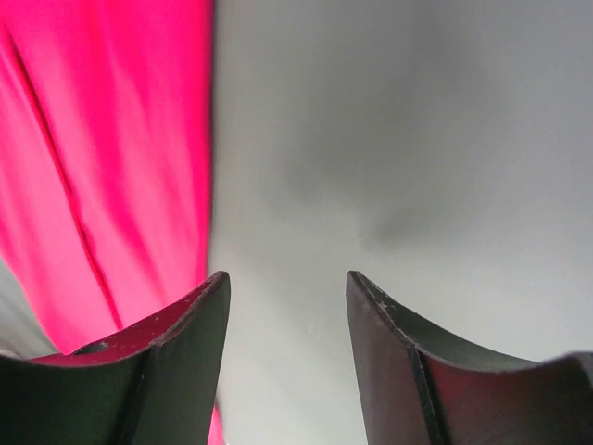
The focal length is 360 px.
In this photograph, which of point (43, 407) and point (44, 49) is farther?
point (44, 49)

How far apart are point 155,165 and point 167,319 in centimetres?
11.7

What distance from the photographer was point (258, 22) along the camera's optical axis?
0.132 m

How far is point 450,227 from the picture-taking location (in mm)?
146

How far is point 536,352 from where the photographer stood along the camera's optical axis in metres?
0.162

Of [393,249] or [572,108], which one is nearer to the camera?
[572,108]

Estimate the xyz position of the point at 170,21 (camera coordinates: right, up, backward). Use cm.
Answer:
(-4.9, 7.9, -13.9)

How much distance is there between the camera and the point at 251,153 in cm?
16.5

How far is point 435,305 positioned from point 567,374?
0.468 feet

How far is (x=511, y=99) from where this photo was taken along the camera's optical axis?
0.371 feet

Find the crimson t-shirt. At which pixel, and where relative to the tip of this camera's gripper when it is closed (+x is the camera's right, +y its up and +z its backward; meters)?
[102, 167], offset (-0.109, 0.054, -0.060)

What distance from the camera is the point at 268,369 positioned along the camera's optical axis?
10.36 inches

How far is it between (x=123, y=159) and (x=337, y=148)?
0.122m

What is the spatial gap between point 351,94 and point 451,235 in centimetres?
6.9

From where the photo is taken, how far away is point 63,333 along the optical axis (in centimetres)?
39.4

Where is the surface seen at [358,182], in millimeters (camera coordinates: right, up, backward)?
(26, 18, -151)

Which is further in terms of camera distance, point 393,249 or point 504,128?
point 393,249

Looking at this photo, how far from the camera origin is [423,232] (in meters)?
0.152
